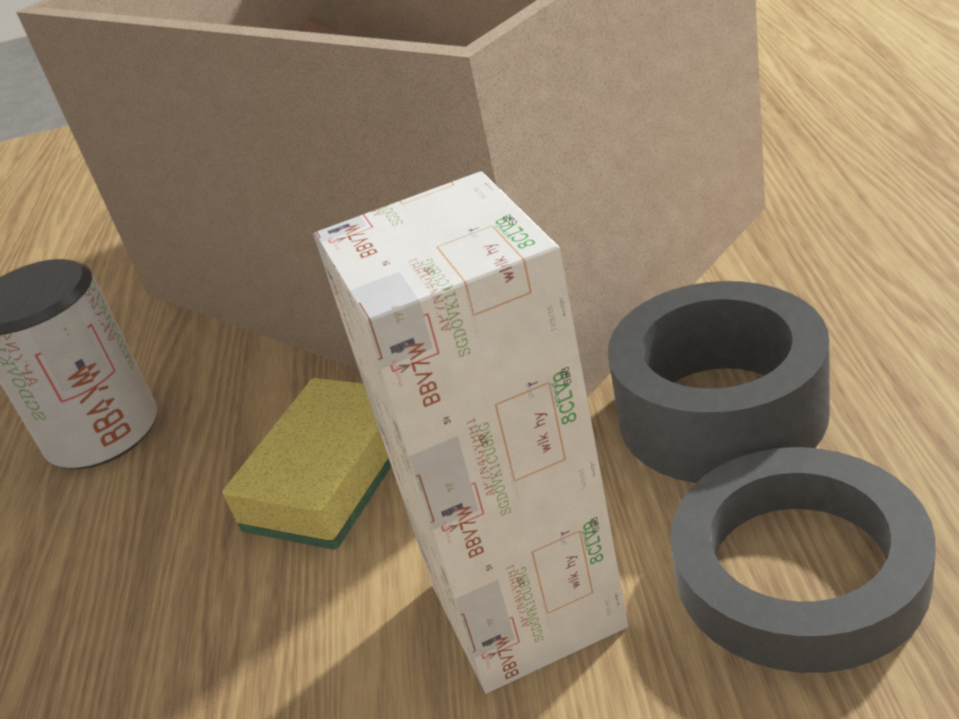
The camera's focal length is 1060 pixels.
Tell me how far into the scene the sponge near x=312, y=468 sits, measured from the camera. In centimetres, please. A rough figure will do. Return JSON.
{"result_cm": 56}
depth of the can near x=70, y=366
In centimetres, please. A rough figure will do. Return JSON.
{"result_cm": 60}
Estimate the distance between the camera and the box near x=483, y=419. In centimetres, please. A rough figure will do. Return JSON.
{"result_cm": 38}
Next: depth of the spot at x=842, y=91 minus depth of the spot at x=96, y=413. In centimetres, please. A rough figure will do. Return JSON.
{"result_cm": 22}
I want to know how far the spot at x=769, y=165 is from the camera. In centimetres, please. A rough figure will do. Return JSON.
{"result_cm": 78}
which one is more distant the spot at x=308, y=566 or the spot at x=429, y=258
Return JSON.
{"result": "spot at x=308, y=566"}
The sponge near x=312, y=468 to the box near x=483, y=419, how far, in centimetres? A rough figure will do. Return JSON.
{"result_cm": 20}
